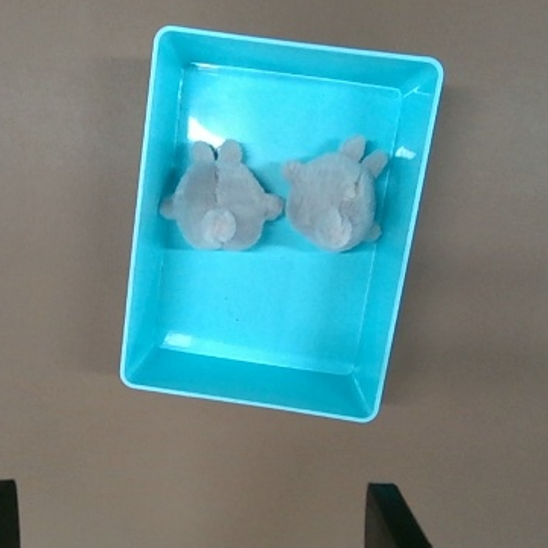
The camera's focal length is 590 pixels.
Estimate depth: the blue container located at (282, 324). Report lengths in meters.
Roughly 0.634 meters
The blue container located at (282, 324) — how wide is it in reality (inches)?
Roughly 9.7 inches
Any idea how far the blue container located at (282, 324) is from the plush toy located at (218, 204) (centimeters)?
Roughly 16.1 centimeters
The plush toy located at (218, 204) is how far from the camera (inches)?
Roughly 21.3 inches
